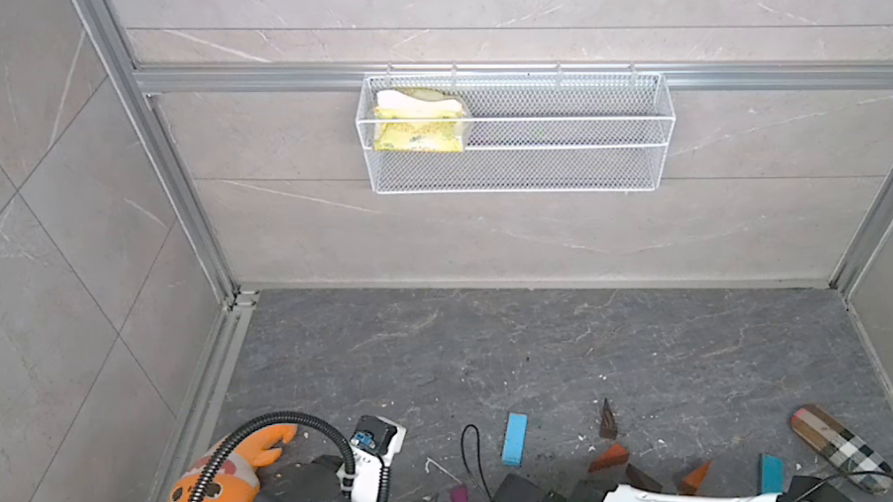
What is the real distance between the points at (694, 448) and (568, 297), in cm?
37.2
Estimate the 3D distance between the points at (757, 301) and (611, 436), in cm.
43.0
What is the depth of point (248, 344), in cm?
115.5
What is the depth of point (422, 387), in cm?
108.4
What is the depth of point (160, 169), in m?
1.03
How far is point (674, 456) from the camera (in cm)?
99.8
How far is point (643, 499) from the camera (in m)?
0.60
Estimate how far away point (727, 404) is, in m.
1.06
